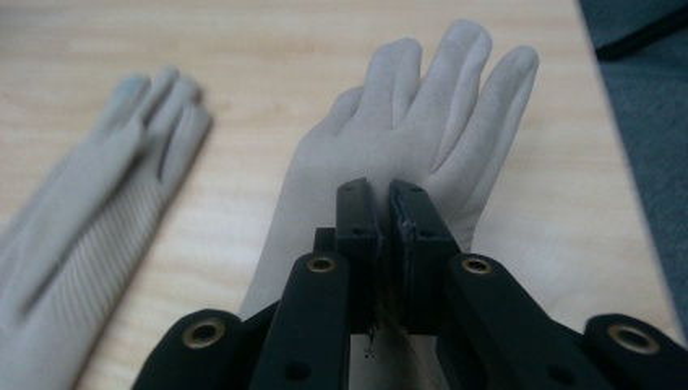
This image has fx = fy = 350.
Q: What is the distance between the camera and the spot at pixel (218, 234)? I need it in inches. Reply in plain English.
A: In camera coordinates, the spot at pixel (218, 234) has a depth of 7.0 in.
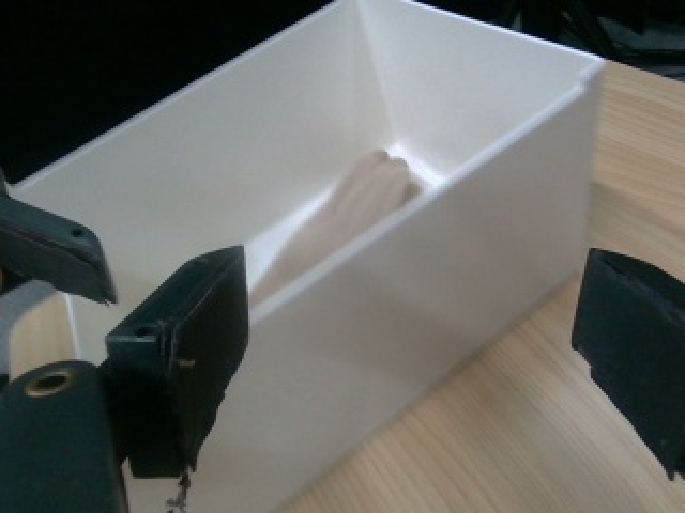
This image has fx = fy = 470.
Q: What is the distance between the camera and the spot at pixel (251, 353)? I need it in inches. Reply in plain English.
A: In camera coordinates, the spot at pixel (251, 353) has a depth of 7.0 in.
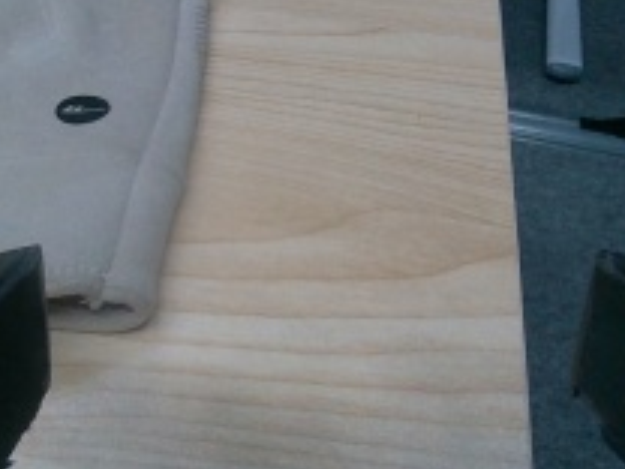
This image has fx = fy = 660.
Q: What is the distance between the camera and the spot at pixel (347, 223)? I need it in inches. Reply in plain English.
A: In camera coordinates, the spot at pixel (347, 223) has a depth of 6.7 in.
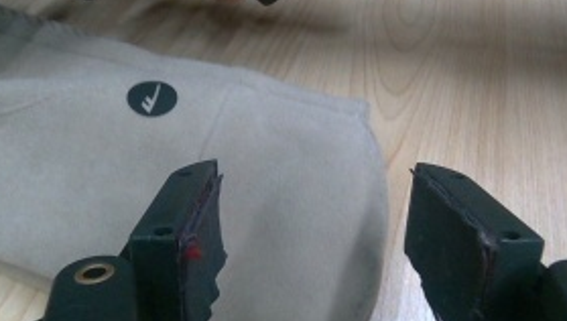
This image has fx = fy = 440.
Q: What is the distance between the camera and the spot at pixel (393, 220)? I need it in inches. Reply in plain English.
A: In camera coordinates, the spot at pixel (393, 220) has a depth of 5.6 in.
